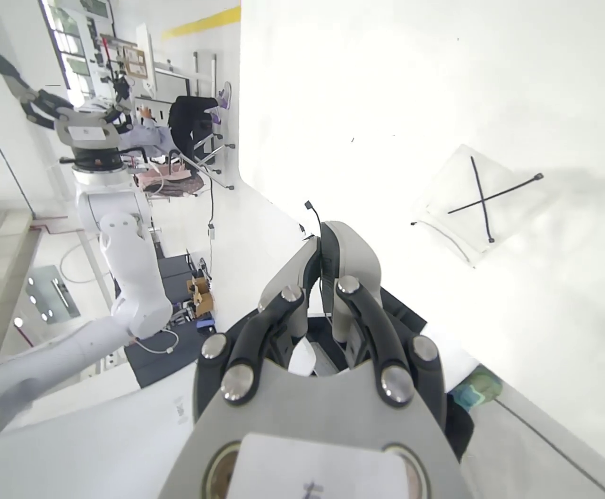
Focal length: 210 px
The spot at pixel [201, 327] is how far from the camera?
Looks like 383.5cm.
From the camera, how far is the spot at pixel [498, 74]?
Around 21.0cm.
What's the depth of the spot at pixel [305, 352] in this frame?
44.8cm from the camera.
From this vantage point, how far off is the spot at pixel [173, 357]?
Around 348.1cm.
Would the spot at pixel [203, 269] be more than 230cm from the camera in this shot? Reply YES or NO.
YES
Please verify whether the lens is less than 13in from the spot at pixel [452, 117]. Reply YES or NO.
YES
